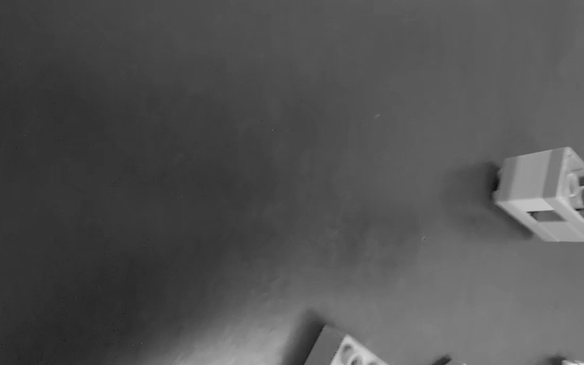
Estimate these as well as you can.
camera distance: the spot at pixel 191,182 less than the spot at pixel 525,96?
Yes.
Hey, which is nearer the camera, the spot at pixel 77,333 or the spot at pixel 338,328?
The spot at pixel 77,333.
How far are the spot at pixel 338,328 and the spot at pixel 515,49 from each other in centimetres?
22.2 centimeters.
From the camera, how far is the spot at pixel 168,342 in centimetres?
13.3 centimeters.
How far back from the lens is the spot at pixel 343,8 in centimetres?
18.7 centimeters.
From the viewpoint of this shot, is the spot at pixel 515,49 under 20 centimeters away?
No.
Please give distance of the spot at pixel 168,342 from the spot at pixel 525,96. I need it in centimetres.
27.0 centimeters.
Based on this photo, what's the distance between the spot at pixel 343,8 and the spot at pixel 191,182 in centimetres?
11.4 centimeters.
